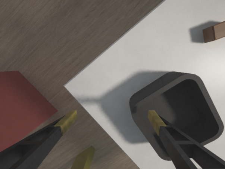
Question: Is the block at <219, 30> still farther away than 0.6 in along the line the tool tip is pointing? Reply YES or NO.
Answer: YES

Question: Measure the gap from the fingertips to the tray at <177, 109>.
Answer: approx. 10.8 cm

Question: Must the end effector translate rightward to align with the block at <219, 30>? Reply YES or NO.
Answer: YES

